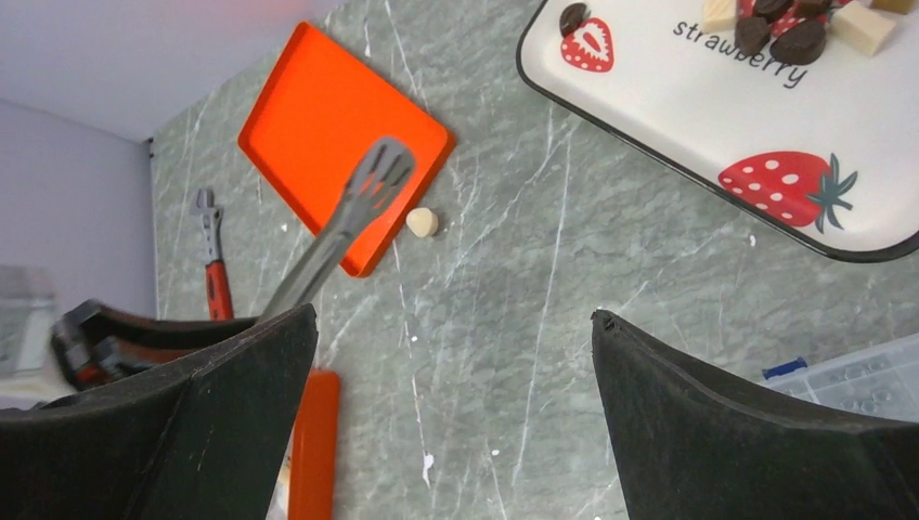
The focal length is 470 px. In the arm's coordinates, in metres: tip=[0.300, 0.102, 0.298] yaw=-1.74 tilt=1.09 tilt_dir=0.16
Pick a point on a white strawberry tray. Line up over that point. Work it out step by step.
White strawberry tray: at (792, 138)
Where the gripper would land: (642, 316)
Offset right in the image ≈ 0.114 m
Offset up in the image ≈ 0.132 m
Image right, in the arm's axes = (cos(yaw), sin(yaw)) = (cos(-1.74), sin(-1.74)) = (-0.168, -0.986)
Image up, in the arm's axes = (-sin(yaw), cos(yaw)) = (0.986, -0.168)
Move = offset right * image right + offset up * image up = 0.114 * (-0.168, -0.986) + 0.132 * (0.986, -0.168) = (0.111, -0.135) m
Target = tip + move = (0.300, 0.102) + (0.111, -0.135) = (0.411, -0.033) m
Distance to move = sqrt(0.111^2 + (-0.135)^2) = 0.175 m
Lined up before the move (within 0.02 m)? 0.175 >= 0.02, so no
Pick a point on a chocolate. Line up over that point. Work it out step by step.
Chocolate: at (795, 49)
Where the gripper would land: (642, 316)
Offset right in the image ≈ 0.119 m
Offset up in the image ≈ 0.195 m
Image right, in the arm's axes = (cos(yaw), sin(yaw)) = (cos(-1.74), sin(-1.74)) = (-0.168, -0.986)
Image up, in the arm's axes = (-sin(yaw), cos(yaw)) = (0.986, -0.168)
Move = offset right * image right + offset up * image up = 0.119 * (-0.168, -0.986) + 0.195 * (0.986, -0.168) = (0.172, -0.150) m
Target = tip + move = (0.300, 0.102) + (0.172, -0.150) = (0.472, -0.048) m
Distance to move = sqrt(0.172^2 + (-0.150)^2) = 0.228 m
Lined up before the move (within 0.02 m)? 0.228 >= 0.02, so no
